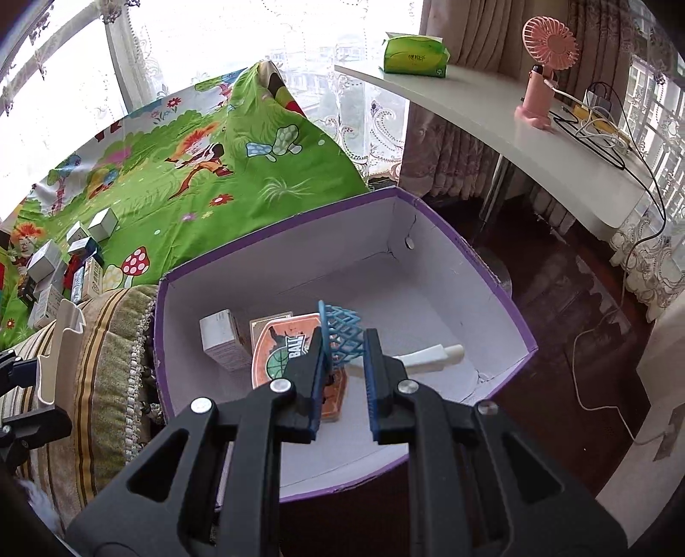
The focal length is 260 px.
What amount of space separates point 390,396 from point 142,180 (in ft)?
2.004

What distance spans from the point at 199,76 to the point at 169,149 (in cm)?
27.1

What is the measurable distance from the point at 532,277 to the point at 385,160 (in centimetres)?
86.7

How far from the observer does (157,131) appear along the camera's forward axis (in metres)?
0.490

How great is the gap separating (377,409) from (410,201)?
264 millimetres

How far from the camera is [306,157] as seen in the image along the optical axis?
35.0 centimetres

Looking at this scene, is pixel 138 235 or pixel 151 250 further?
pixel 138 235

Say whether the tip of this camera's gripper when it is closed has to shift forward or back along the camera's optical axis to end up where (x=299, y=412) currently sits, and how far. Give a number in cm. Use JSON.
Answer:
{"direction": "back", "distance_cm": 6.0}

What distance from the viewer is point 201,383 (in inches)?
9.10

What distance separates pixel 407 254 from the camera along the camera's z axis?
354 millimetres

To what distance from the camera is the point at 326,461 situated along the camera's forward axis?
0.718ft

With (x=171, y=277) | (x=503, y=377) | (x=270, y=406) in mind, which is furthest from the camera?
(x=171, y=277)

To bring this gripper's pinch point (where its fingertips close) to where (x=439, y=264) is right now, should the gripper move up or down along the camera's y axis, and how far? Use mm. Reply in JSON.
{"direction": "up", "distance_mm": 38}

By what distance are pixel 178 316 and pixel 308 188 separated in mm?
220

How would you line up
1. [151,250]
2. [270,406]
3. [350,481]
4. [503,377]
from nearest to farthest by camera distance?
[270,406]
[350,481]
[503,377]
[151,250]

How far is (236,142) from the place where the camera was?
373 mm

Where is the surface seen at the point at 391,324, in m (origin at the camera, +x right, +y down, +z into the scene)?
(0.056, 0.071, 0.317)

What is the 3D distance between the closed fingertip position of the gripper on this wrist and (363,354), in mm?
23

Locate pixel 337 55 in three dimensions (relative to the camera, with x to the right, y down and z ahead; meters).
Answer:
(-0.027, -0.587, 0.565)

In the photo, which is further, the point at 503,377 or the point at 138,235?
the point at 138,235

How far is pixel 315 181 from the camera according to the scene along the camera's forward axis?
1.079ft

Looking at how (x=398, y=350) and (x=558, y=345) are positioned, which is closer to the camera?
(x=398, y=350)

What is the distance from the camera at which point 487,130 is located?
240 mm

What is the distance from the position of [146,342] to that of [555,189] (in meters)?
0.409

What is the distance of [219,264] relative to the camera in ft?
0.874

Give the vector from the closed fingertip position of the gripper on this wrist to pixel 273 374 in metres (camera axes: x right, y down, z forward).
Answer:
(-0.039, 0.019, -0.005)

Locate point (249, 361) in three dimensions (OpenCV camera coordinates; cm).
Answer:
(-11.3, 11.1, 28.0)
